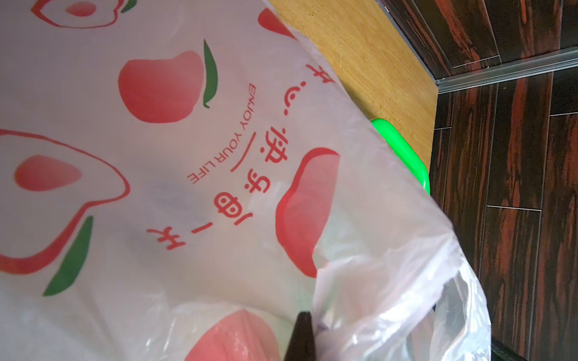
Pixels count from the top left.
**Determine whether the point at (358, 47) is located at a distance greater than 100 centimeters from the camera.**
No.

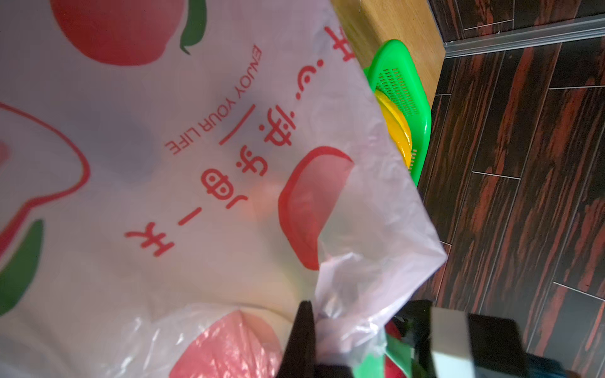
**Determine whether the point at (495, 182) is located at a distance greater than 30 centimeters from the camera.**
Yes.

